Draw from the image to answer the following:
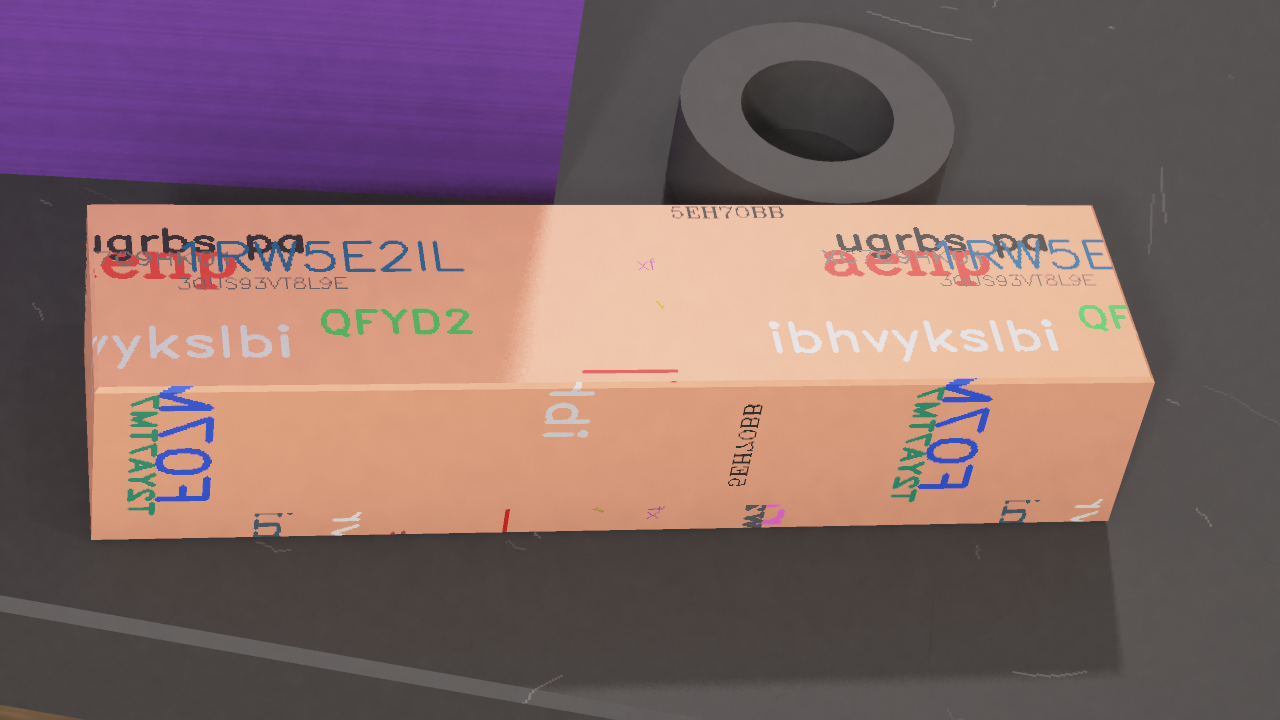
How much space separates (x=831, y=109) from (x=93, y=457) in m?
0.194

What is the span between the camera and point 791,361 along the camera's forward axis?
59.7cm

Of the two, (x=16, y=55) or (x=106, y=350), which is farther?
(x=16, y=55)

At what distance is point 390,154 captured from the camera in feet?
2.185

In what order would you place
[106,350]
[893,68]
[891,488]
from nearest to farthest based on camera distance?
[106,350] < [891,488] < [893,68]

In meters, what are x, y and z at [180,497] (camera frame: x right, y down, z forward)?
(-0.082, 0.025, 0.591)

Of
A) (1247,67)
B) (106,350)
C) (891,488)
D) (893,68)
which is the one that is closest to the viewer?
(106,350)

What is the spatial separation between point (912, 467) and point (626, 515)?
2.12 inches

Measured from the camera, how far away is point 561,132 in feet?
2.181

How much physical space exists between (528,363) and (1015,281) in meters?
0.097

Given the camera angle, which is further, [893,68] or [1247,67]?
[1247,67]

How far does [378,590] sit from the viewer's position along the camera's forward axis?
598 millimetres

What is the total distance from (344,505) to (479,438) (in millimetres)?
29

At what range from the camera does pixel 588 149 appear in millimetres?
692

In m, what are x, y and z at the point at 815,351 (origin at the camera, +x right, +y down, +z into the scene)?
(0.032, -0.002, 0.600)

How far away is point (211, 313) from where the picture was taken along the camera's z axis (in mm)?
586

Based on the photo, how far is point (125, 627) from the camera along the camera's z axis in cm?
58.5

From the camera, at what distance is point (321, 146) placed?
26.12 inches

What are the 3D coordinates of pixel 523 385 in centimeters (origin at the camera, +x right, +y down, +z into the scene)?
(-2.1, 0.4, 58.4)

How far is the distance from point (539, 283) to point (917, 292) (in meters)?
0.071

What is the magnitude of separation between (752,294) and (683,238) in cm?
1.9

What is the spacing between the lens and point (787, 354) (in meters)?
0.598

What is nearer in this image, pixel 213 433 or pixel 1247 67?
pixel 213 433
